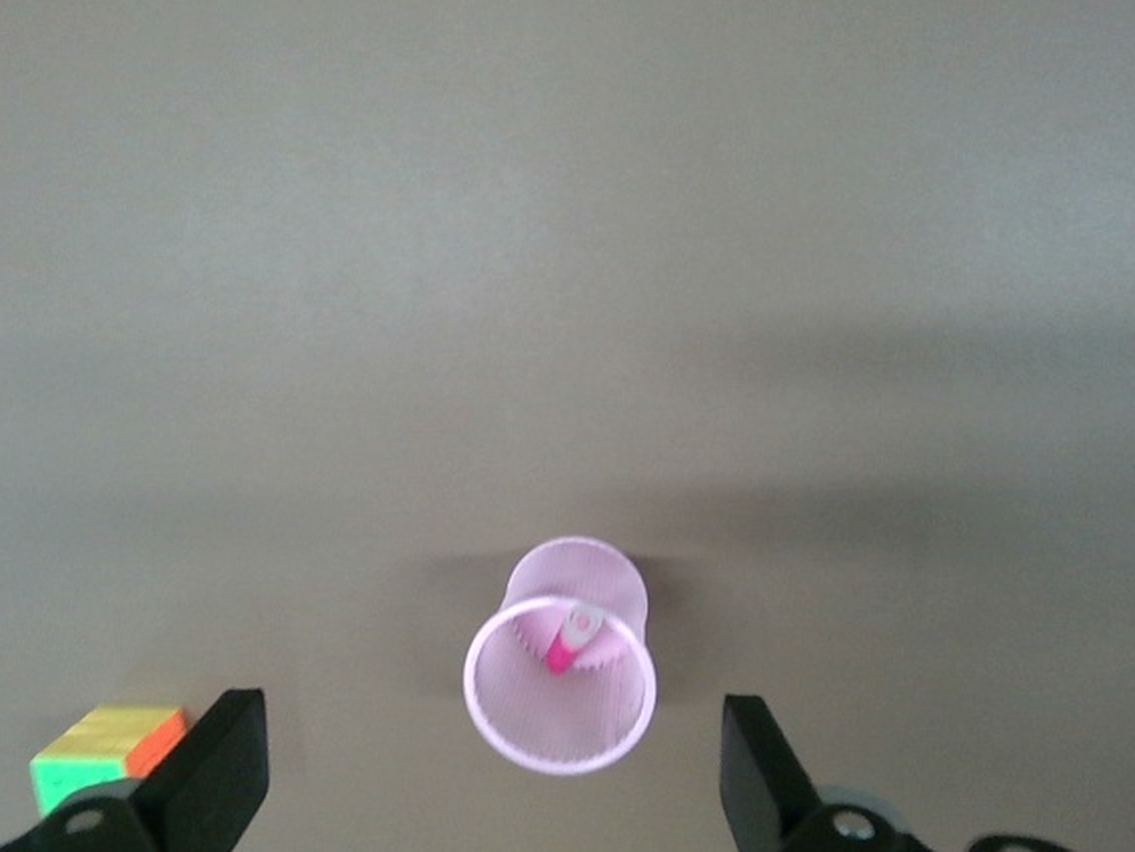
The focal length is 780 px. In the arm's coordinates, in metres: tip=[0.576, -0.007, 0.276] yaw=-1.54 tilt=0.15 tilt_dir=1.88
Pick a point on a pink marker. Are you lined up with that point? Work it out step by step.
Pink marker: pixel (566, 647)
Going straight down, the gripper lands at: (597, 494)
Offset right in the picture ≈ -0.020 m
Offset up in the picture ≈ -0.089 m
Picture right, in the arm's axes = (cos(yaw), sin(yaw)) = (cos(-1.54), sin(-1.54)) = (0.031, -1.000)
Picture up, in the arm's axes = (-sin(yaw), cos(yaw)) = (1.000, 0.031)
Move = offset right × picture right + offset up × picture up = -0.020 × (0.031, -1.000) + (-0.089) × (1.000, 0.031) = (-0.090, 0.017) m
New position = tip + move = (0.576, -0.007) + (-0.090, 0.017) = (0.486, 0.010) m
Distance to move = √((-0.090)² + 0.017²) = 0.092 m
Lined up (within 0.02 m)? 0.092 ≥ 0.02, so no
